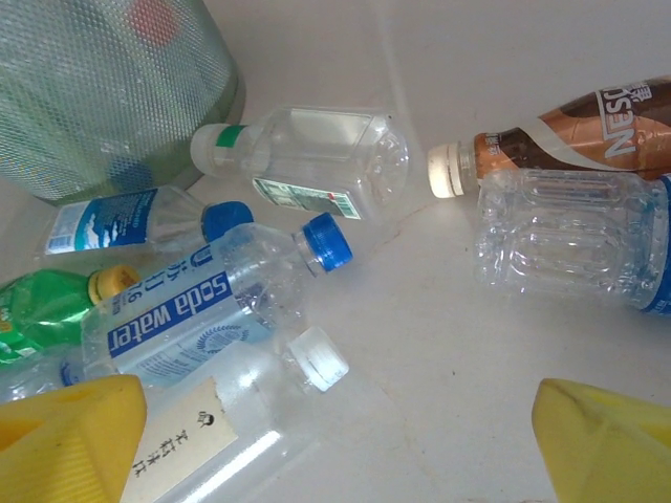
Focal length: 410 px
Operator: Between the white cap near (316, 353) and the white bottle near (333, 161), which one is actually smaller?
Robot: The white cap.
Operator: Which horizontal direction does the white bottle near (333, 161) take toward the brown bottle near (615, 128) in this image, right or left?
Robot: Right.
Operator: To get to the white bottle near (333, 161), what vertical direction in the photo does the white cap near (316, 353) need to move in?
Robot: Up.
